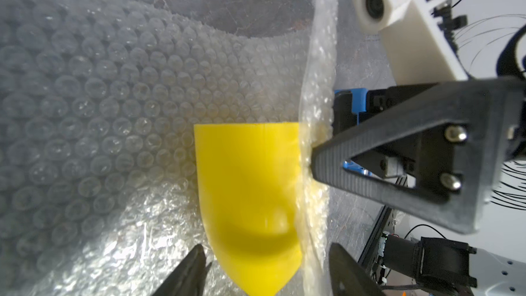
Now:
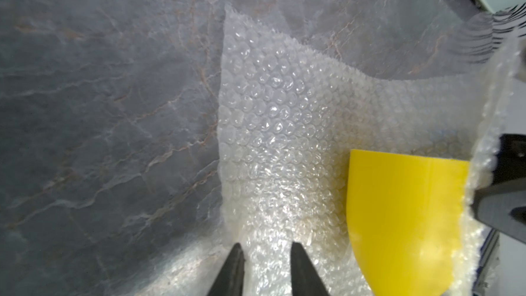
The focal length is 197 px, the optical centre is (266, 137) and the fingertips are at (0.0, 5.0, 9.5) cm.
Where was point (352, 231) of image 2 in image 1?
[205, 220]
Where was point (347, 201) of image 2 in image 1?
[198, 189]
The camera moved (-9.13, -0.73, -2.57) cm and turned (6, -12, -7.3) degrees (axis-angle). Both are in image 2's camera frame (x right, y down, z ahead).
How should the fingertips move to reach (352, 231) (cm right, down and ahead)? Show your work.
Same point in image 1: (205, 220)
Lens distortion: small
Without the rotation = (205, 220) rotated by (-6, 12, 7.3) degrees = (235, 235)
Disparity in x = 235 − 352 = -117 px
Pixels from centre = 235 − 266 = -31 px
Depth = (focal length × move right − pixels from centre × move ahead) ÷ disparity = (197 × (-9.13) − (-31) × (-2.57)) ÷ (-117) = (-1798.61 − 79.67) ÷ (-117) = -1878.28 ÷ (-117) = 16.1 cm
Right of the camera ≈ 7.0 cm
Down from the camera ≈ 7.2 cm
Offset = (right, down, depth) − fingertips = (7.0, 7.2, 16.1) − (0.0, 5.0, 9.5) = (7.0, 2.2, 6.6) cm
Between the fingers? no
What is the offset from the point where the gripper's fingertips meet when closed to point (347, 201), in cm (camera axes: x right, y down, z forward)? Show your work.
Same point in image 1: (198, 189)
Lens distortion: small
Without the rotation = (198, 189) rotated by (-6, 12, 7.3) degrees = (233, 202)
Disparity in x = 233 − 347 = -114 px
Pixels from centre = 233 − 266 = -33 px
Depth = (focal length × move right − pixels from centre × move ahead) ÷ disparity = (197 × (-9.13) − (-33) × (-2.57)) ÷ (-114) = (-1798.61 − 84.81) ÷ (-114) = -1883.42 ÷ (-114) = 16.5 cm
Right of the camera ≈ 6.7 cm
Down from the camera ≈ 5.1 cm
Offset = (right, down, depth) − fingertips = (6.7, 5.1, 16.5) − (0.0, 5.0, 9.5) = (6.7, 0.1, 7.0) cm
Between the fingers? no
